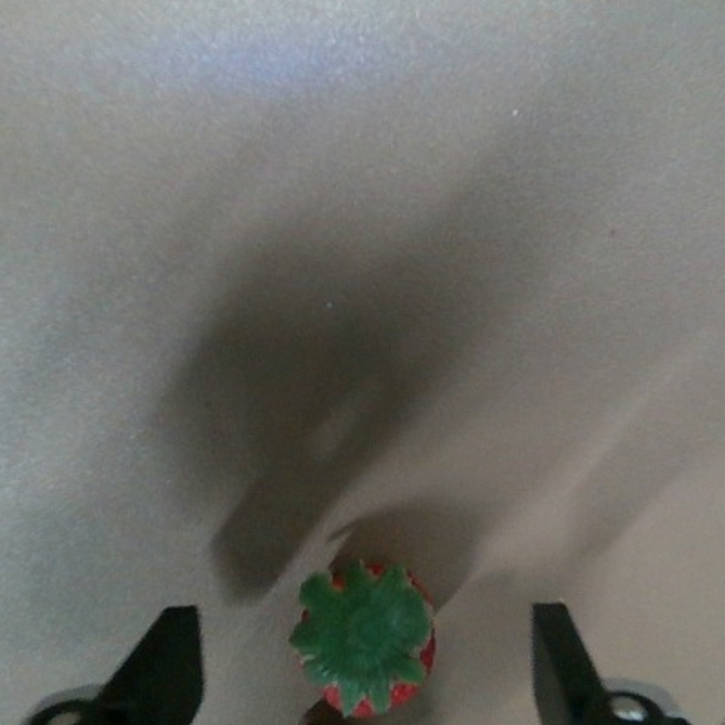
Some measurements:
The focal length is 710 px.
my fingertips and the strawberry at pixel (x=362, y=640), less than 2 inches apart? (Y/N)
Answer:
Y
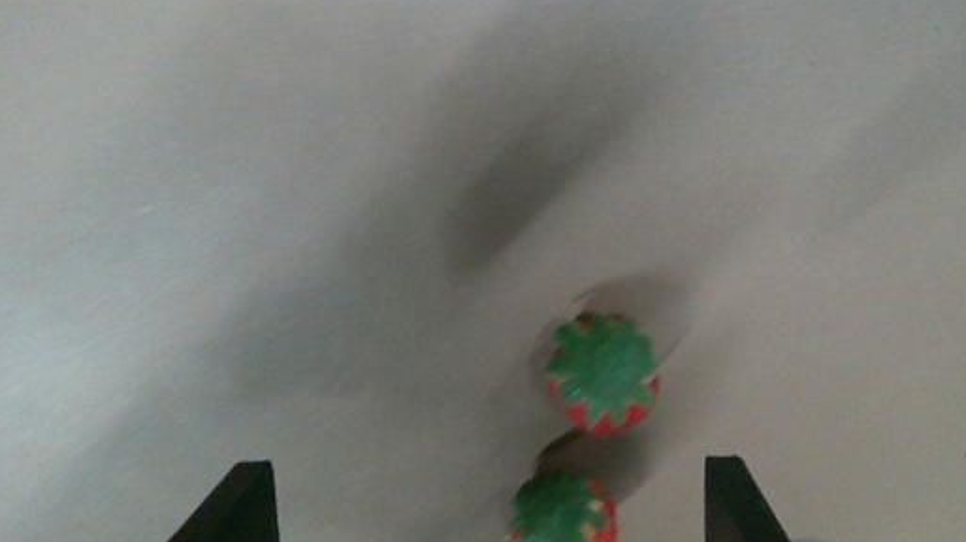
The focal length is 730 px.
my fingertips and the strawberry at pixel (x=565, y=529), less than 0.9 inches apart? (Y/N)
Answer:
N
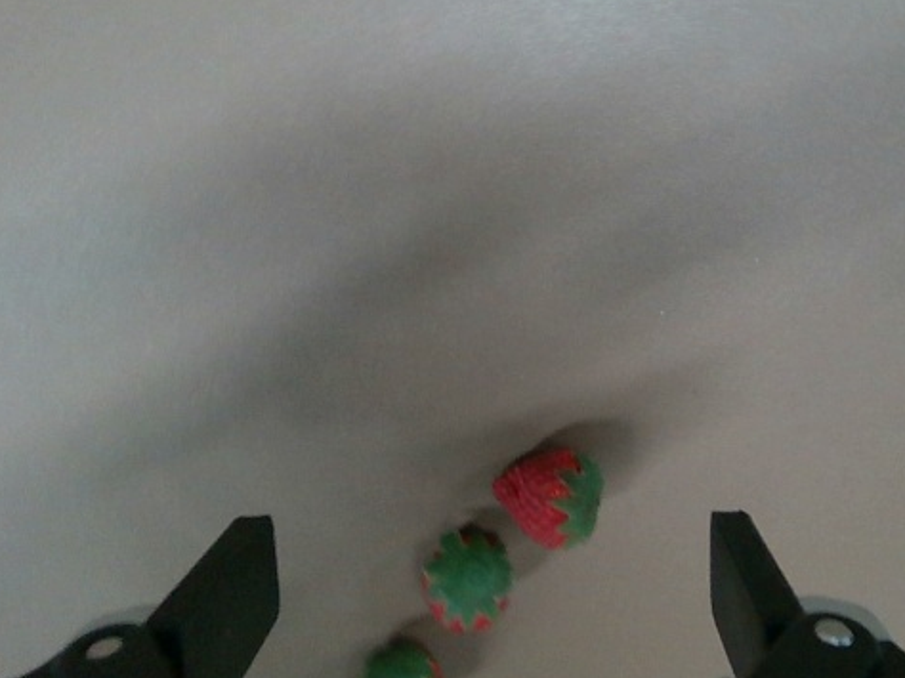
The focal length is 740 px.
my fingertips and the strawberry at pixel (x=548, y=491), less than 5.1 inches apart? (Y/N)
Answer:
Y
